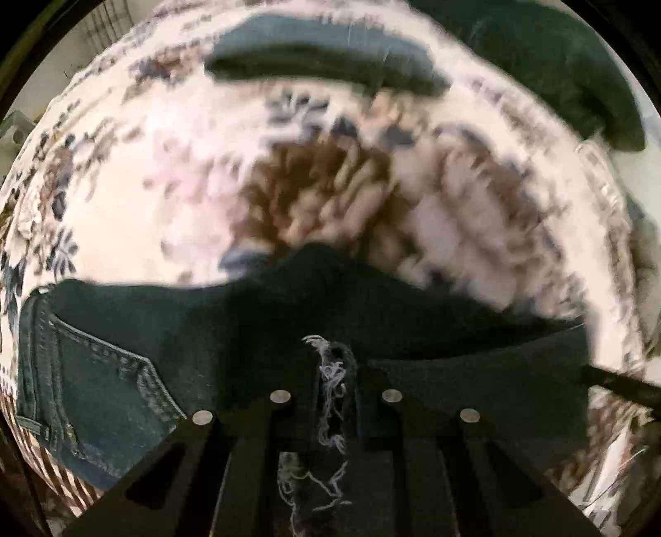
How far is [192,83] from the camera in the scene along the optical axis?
207mm

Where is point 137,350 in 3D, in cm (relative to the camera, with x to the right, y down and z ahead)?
(-13.0, 4.7, 12.7)

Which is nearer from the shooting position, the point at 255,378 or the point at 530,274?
the point at 255,378

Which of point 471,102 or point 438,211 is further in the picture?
point 471,102

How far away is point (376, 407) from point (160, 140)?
0.277 m

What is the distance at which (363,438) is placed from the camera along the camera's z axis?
0.221 feet

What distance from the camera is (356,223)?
181 millimetres

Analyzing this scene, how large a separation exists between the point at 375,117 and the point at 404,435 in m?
0.270

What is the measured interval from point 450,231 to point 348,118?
148 mm

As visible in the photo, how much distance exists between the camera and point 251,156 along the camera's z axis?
7.24 inches

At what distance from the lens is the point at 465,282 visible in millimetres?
179

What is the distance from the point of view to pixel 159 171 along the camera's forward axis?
169 mm

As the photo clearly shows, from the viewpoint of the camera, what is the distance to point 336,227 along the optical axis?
6.98 inches

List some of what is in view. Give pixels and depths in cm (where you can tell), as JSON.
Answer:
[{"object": "stitched pocket", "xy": [112, 372]}, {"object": "pants", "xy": [165, 343], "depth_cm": 13.2}]

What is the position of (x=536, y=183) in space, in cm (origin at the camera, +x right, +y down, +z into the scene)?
(27.8, -13.1, 24.0)

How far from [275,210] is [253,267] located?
45 millimetres

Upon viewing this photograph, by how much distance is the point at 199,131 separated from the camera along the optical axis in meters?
0.186
